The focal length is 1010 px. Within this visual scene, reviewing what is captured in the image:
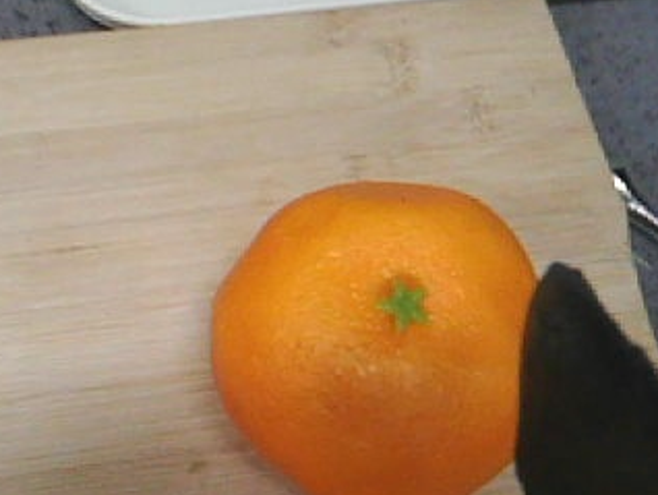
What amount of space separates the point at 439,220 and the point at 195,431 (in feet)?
0.265

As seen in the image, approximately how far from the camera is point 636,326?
0.273 meters

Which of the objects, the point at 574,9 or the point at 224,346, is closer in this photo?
the point at 224,346

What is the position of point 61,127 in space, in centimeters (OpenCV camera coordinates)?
(-7.5, -3.4, 27.9)

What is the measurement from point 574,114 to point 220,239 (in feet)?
0.359

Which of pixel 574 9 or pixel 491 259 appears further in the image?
pixel 574 9

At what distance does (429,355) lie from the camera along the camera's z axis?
0.673ft

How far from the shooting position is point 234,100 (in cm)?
28.9

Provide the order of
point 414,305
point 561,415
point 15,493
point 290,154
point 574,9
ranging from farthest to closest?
point 574,9 → point 290,154 → point 15,493 → point 414,305 → point 561,415

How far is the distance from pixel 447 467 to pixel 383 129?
0.113 metres

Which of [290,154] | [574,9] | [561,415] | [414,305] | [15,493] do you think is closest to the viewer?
[561,415]

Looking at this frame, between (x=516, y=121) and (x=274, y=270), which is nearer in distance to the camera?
(x=274, y=270)

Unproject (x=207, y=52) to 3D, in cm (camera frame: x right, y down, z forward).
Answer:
(-3.5, -5.7, 29.5)

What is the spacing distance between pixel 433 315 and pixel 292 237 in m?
0.034

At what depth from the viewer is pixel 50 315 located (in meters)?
0.256

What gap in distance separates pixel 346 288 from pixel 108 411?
76mm

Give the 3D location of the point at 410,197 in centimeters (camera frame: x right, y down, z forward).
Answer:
(1.8, -1.1, 22.5)

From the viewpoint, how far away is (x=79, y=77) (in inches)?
11.25

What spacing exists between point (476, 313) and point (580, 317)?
10.7 centimetres

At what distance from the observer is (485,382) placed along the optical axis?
207 millimetres

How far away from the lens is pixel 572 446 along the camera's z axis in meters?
0.102

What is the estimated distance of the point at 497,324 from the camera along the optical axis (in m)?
0.211

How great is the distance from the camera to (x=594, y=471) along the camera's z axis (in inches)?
3.84
